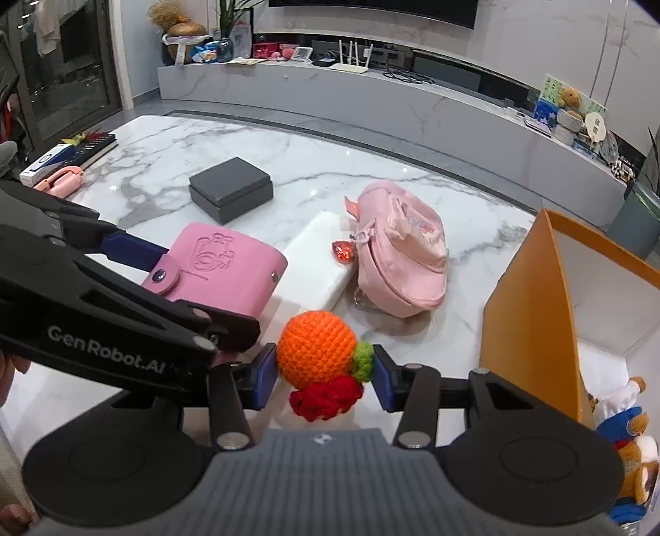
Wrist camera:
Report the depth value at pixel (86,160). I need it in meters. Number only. 0.406
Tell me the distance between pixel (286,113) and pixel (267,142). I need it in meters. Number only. 1.373
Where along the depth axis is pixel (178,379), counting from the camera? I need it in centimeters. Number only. 7.8
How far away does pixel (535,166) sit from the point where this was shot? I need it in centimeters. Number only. 115.1
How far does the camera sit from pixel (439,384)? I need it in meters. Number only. 0.084
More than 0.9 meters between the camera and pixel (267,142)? no
